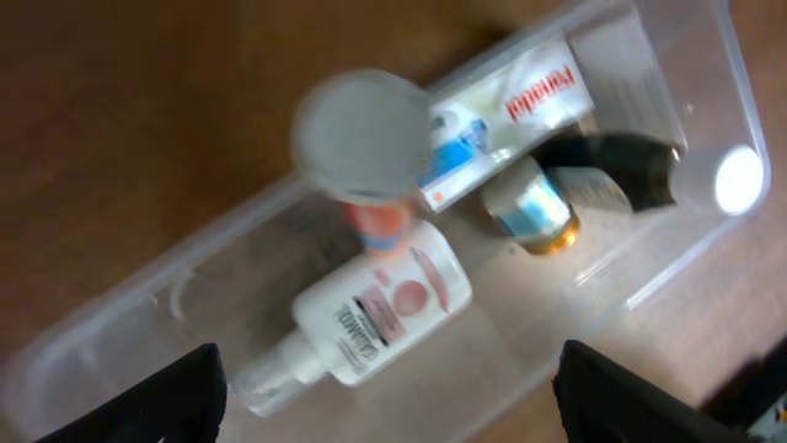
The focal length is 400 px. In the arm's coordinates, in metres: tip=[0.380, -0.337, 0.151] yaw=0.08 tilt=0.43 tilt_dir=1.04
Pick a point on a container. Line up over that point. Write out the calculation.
Container: at (165, 324)
Where the gripper would land: (329, 249)
Error right in the image ~ -0.095 m
Error up in the image ~ -0.042 m
Image right, in the arm's axes = (cos(yaw), sin(yaw)) = (cos(0.08), sin(0.08)) = (0.997, 0.080)
Image up, in the arm's axes = (-sin(yaw), cos(yaw)) = (-0.080, 0.997)
Move = error right * image right + error up * image up = -0.095 * (0.997, 0.080) + (-0.042) * (-0.080, 0.997) = (-0.091, -0.049) m
Goal = tip + move = (0.380, -0.337) + (-0.091, -0.049) = (0.289, -0.386) m
Length of the move = sqrt((-0.091)**2 + (-0.049)**2) = 0.103 m
Lined up before moving (within 0.02 m)? 0.103 >= 0.02, so no
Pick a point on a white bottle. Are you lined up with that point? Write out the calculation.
White bottle: at (375, 307)
Where the gripper would land: (329, 249)
Error right in the image ~ 0.022 m
Error up in the image ~ -0.028 m
Image right, in the arm's axes = (cos(yaw), sin(yaw)) = (cos(0.08), sin(0.08)) = (0.997, 0.080)
Image up, in the arm's axes = (-sin(yaw), cos(yaw)) = (-0.080, 0.997)
Move = error right * image right + error up * image up = 0.022 * (0.997, 0.080) + (-0.028) * (-0.080, 0.997) = (0.024, -0.026) m
Goal = tip + move = (0.380, -0.337) + (0.024, -0.026) = (0.404, -0.363) m
Length of the move = sqrt(0.024**2 + (-0.026)**2) = 0.035 m
Lined up (within 0.02 m)? 0.035 >= 0.02, so no
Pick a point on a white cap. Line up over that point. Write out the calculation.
White cap: at (717, 177)
Where the gripper would land: (329, 249)
Error right in the image ~ 0.153 m
Error up in the image ~ 0.045 m
Image right, in the arm's axes = (cos(yaw), sin(yaw)) = (cos(0.08), sin(0.08)) = (0.997, 0.080)
Image up, in the arm's axes = (-sin(yaw), cos(yaw)) = (-0.080, 0.997)
Move = error right * image right + error up * image up = 0.153 * (0.997, 0.080) + 0.045 * (-0.080, 0.997) = (0.149, 0.057) m
Goal = tip + move = (0.380, -0.337) + (0.149, 0.057) = (0.529, -0.280) m
Length of the move = sqrt(0.149**2 + 0.057**2) = 0.160 m
Lined up before moving (within 0.02 m)? 0.160 >= 0.02, so no
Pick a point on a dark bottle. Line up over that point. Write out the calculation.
Dark bottle: at (619, 171)
Where the gripper would land: (329, 249)
Error right in the image ~ 0.146 m
Error up in the image ~ 0.048 m
Image right, in the arm's axes = (cos(yaw), sin(yaw)) = (cos(0.08), sin(0.08)) = (0.997, 0.080)
Image up, in the arm's axes = (-sin(yaw), cos(yaw)) = (-0.080, 0.997)
Move = error right * image right + error up * image up = 0.146 * (0.997, 0.080) + 0.048 * (-0.080, 0.997) = (0.142, 0.060) m
Goal = tip + move = (0.380, -0.337) + (0.142, 0.060) = (0.522, -0.277) m
Length of the move = sqrt(0.142**2 + 0.060**2) = 0.154 m
Lined up before moving (within 0.02 m)? 0.154 >= 0.02, so no
